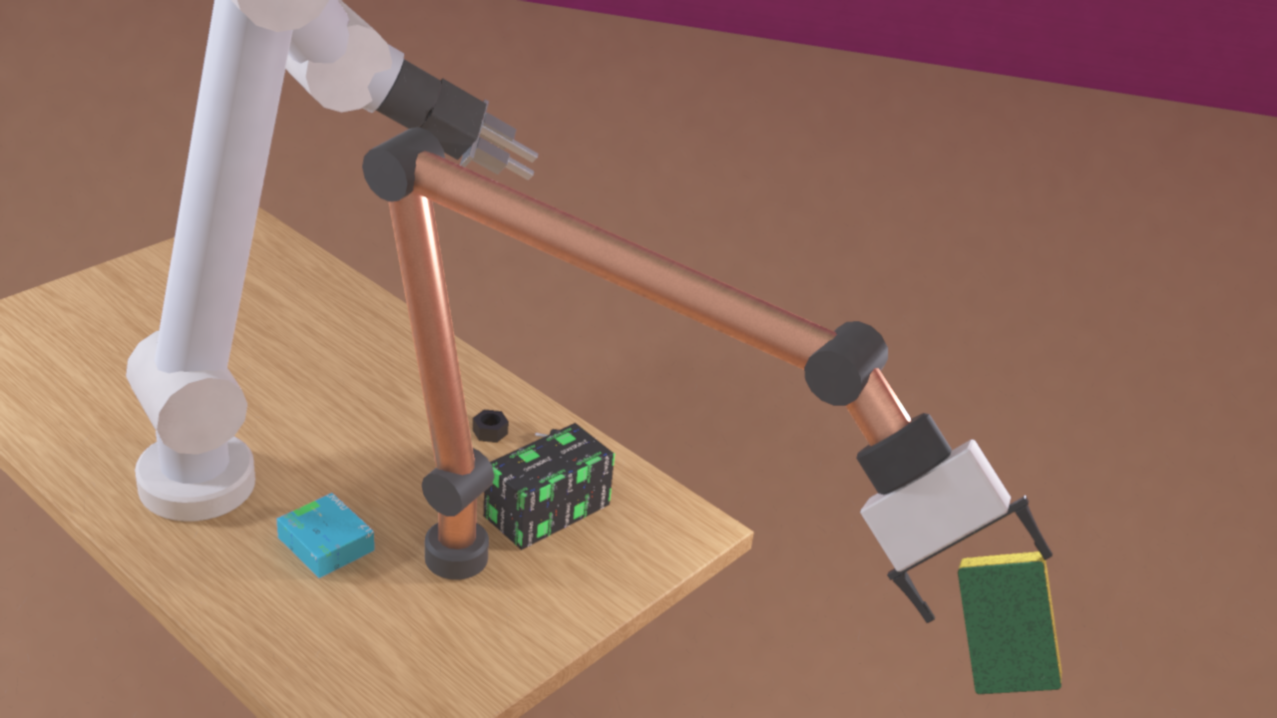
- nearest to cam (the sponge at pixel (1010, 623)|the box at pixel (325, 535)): sponge
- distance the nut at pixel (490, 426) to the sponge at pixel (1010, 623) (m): 0.75
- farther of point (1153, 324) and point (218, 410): point (1153, 324)
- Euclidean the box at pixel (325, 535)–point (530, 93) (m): 2.68
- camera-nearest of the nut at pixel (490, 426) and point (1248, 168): nut at pixel (490, 426)
